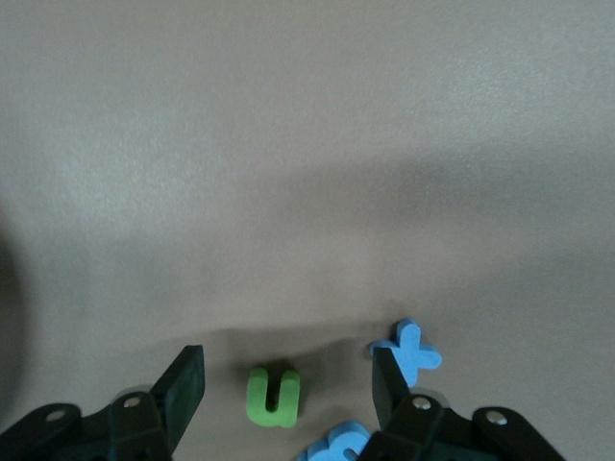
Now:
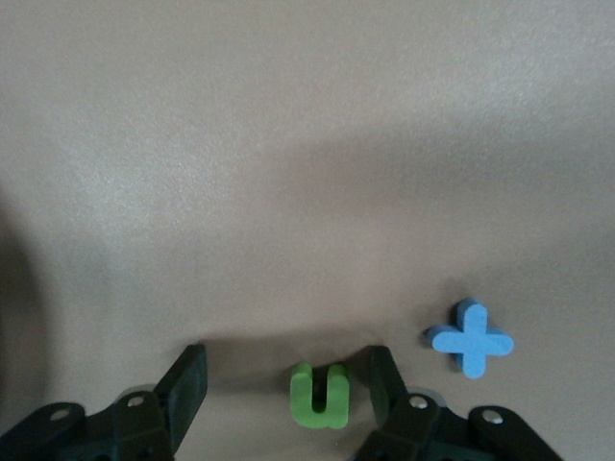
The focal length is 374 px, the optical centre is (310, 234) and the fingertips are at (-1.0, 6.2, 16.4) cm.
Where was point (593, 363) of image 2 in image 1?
[507, 379]
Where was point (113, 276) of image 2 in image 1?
[93, 280]
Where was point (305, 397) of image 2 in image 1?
[260, 397]
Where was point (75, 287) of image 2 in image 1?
[56, 289]
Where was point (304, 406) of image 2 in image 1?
[258, 406]
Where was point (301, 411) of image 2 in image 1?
[255, 410]
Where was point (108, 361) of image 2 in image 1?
[81, 358]
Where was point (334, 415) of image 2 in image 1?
[285, 415]
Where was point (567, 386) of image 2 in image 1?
[485, 398]
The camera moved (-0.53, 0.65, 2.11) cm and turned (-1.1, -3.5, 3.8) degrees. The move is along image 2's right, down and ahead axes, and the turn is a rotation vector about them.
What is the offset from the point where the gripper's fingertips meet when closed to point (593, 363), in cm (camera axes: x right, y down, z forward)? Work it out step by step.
In image 1: (507, 379)
Lens distortion: small
With the camera's turn undone = (507, 379) rotated by (1.1, 3.5, -3.8) degrees = (545, 361)
Disparity in x = 545 - 593 = -48 px
Pixels from centre = 545 - 310 = 235 px
Depth = (focal length * move right - pixels from centre * move ahead) / disparity = (374 * (-0.53) - 235 * 2.11) / (-48) = (-198.22 - 495.85) / (-48) = -694.07 / (-48) = 14.5 cm
Right of the camera ~ 11.1 cm
Down from the camera ~ 5.1 cm
From the fingertips = (right, down, depth) - fingertips = (11.1, 5.1, 14.5) - (-1.0, 6.2, 16.4) = (12.1, -1.1, -1.9) cm
Between the fingers? no
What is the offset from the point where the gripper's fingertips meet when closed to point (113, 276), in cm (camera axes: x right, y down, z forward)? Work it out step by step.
In image 1: (93, 280)
Lens distortion: small
With the camera's turn undone = (93, 280) rotated by (1.1, 3.5, -3.8) degrees = (126, 284)
Disparity in x = 126 - 113 = 13 px
Pixels from centre = 126 - 310 = -184 px
Depth = (focal length * move right - pixels from centre * move ahead) / disparity = (374 * (-0.53) - (-184) * 2.11) / 13 = (-198.22 - (-388.24)) / 13 = 190.02 / 13 = 14.6 cm
Right of the camera = (x - centre x) * depth / focal length = (113 - 310) * 14.6 / 374 = -7.7 cm
Down from the camera = (y - centre y) * depth / focal length = (276 - 234) * 14.6 / 374 = 1.6 cm
From the fingertips = (right, down, depth) - fingertips = (-7.7, 1.6, 14.6) - (-1.0, 6.2, 16.4) = (-6.7, -4.6, -1.8) cm
Between the fingers? no
